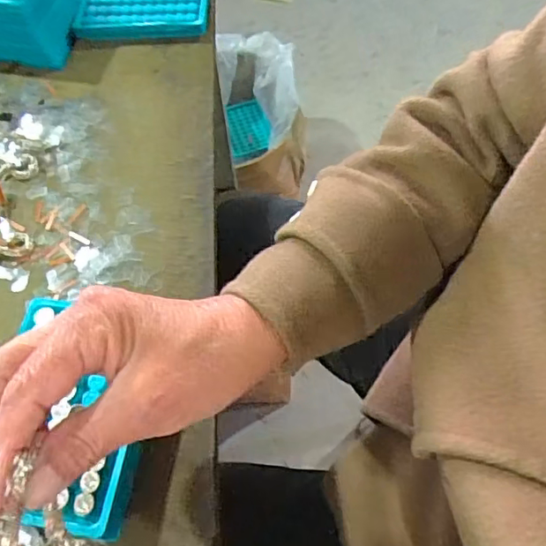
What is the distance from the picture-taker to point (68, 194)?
44.4 centimetres

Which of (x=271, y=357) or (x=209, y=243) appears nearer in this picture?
(x=271, y=357)

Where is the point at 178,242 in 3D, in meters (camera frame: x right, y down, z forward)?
(-0.073, -0.024, 0.422)

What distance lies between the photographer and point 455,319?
278 mm

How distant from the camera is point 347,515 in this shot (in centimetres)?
44.0

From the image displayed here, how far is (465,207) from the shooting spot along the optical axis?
29.6 cm

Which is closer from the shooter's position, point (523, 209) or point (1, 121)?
point (523, 209)

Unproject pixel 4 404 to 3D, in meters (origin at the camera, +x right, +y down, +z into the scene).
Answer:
(-0.101, 0.049, 0.206)

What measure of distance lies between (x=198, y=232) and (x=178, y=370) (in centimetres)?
21.0

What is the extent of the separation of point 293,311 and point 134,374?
0.078 metres

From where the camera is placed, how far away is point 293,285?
0.855 ft

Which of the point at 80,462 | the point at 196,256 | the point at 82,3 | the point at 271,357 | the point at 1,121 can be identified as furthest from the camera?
the point at 82,3

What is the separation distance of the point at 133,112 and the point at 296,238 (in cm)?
27.5

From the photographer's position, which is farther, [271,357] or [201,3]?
[201,3]

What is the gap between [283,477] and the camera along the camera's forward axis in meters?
0.563

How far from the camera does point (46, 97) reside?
489mm

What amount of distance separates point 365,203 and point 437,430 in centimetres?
11.0

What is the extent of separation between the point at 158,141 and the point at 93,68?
125 millimetres

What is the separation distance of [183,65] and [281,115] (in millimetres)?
547

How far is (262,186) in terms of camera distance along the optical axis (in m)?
1.038

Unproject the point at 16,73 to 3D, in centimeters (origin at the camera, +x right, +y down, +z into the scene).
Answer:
(-25.3, -19.6, 51.5)

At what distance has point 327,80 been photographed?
148.1cm

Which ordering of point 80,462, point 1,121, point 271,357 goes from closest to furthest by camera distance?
point 80,462 → point 271,357 → point 1,121
